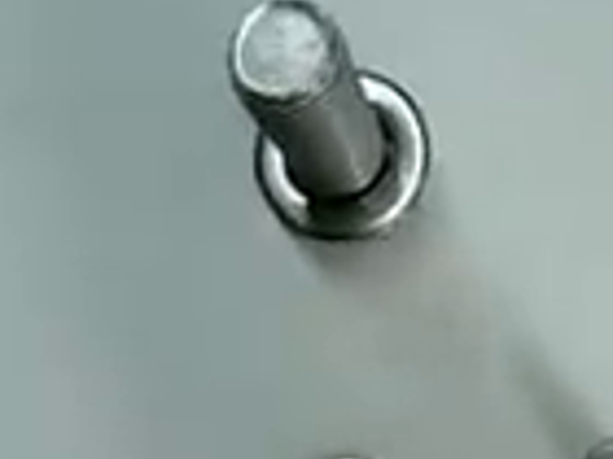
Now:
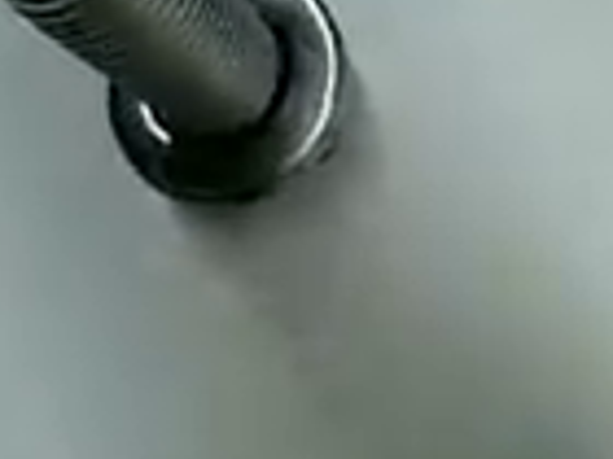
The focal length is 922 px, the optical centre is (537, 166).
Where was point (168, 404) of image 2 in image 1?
[286, 395]
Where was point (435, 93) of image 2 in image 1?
[490, 161]
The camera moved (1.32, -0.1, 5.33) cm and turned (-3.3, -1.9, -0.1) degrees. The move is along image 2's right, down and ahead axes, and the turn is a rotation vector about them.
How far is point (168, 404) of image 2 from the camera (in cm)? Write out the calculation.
Match in image 1: (286, 395)
Lens distortion: too large to triangulate
Depth by eye ≈ 14.0 cm
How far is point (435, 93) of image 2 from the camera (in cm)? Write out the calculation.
Match in image 1: (490, 161)
Lens distortion: small
Without the rotation = (490, 161) rotated by (3.3, 1.9, 0.1) degrees = (521, 108)
Shift in x = 521 - 435 = 86 px
Pixels from centre = 521 - 537 = -16 px
Depth = (focal length · move right - pixels from centre · move ahead) / shift = (922 · 1.32 - (-16) · 5.33) / 86 = (1217.04 - (-85.28)) / 86 = 1302.32 / 86 = 15.1 cm
